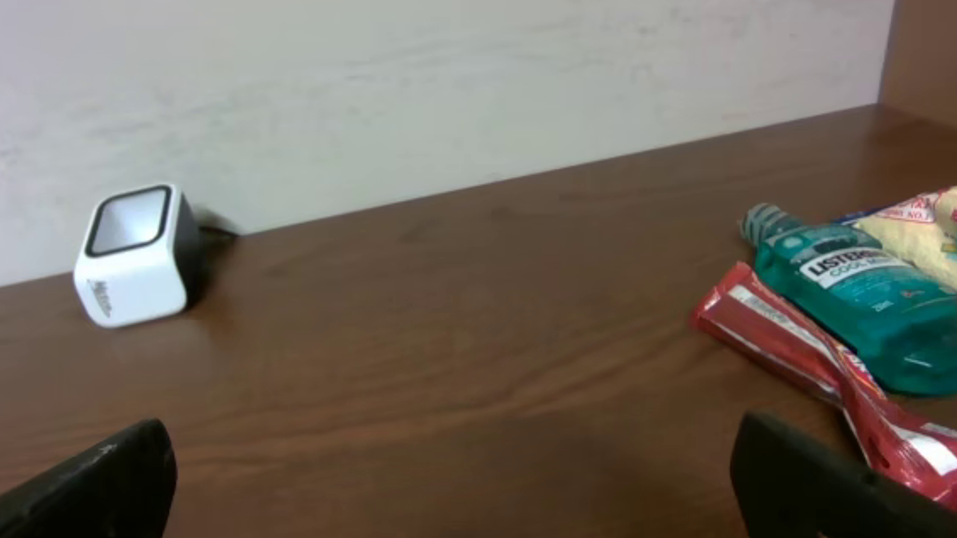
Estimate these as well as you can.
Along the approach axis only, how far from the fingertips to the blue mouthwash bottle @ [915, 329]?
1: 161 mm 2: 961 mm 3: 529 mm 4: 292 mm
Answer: 1
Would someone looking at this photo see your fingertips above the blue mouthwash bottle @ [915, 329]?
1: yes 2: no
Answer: 2
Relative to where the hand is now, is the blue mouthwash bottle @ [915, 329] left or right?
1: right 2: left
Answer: 1
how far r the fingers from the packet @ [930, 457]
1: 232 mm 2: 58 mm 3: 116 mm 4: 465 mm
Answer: 1
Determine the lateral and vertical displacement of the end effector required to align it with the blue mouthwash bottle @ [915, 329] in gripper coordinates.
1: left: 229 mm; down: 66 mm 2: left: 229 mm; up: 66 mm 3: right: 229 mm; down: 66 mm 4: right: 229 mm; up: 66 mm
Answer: 3
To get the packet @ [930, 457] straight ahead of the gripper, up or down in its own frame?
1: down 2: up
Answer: 1
